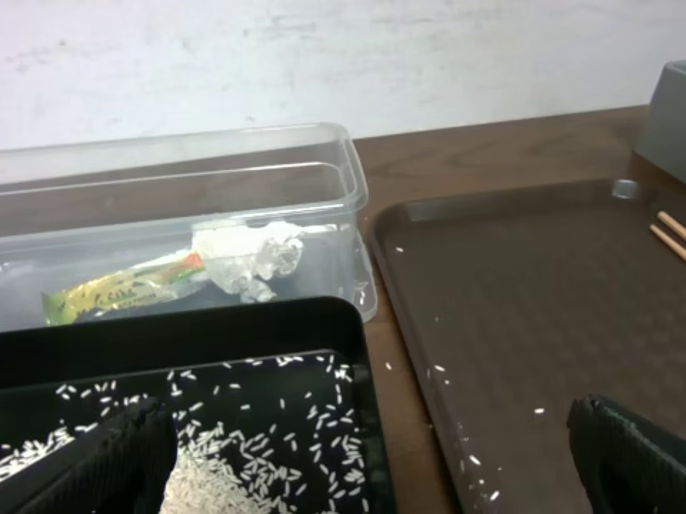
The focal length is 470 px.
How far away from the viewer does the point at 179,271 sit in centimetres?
29.5

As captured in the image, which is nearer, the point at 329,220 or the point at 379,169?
the point at 329,220

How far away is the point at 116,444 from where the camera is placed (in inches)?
3.15

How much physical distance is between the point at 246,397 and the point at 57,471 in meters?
0.229

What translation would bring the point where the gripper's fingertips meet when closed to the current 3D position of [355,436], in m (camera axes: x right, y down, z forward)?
(0.003, 0.067, 0.166)

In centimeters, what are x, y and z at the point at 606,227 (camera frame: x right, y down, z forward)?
(24.5, -2.7, 41.5)

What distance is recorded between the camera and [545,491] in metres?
0.229

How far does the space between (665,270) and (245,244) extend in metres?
0.332

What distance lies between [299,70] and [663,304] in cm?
44.4

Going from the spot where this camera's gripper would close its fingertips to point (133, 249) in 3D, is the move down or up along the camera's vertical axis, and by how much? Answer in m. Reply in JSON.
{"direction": "up", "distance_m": 0.038}

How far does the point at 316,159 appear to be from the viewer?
1.272 feet

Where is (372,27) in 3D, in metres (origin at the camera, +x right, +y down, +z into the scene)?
(0.035, -0.267, 0.538)

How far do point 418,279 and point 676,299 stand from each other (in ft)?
0.642

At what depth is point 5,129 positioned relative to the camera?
1.732ft

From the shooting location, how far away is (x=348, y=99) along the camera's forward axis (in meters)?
0.579

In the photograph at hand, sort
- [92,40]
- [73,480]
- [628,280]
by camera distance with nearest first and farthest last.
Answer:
[73,480] → [628,280] → [92,40]

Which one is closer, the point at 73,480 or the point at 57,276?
the point at 73,480

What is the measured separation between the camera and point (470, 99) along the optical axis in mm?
608

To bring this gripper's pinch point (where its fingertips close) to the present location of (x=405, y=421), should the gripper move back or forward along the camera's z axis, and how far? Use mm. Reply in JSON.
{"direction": "forward", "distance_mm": 173}

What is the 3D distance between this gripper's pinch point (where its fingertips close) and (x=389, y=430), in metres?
0.183

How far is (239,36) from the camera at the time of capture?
0.519m

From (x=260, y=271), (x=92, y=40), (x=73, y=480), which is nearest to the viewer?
(x=73, y=480)

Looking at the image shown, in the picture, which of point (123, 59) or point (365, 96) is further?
point (365, 96)

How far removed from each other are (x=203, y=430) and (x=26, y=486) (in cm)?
22.3

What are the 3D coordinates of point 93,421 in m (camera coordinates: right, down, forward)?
(-0.147, 0.098, 0.282)

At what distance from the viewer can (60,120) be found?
21.00 inches

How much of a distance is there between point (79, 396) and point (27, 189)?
7.23 inches
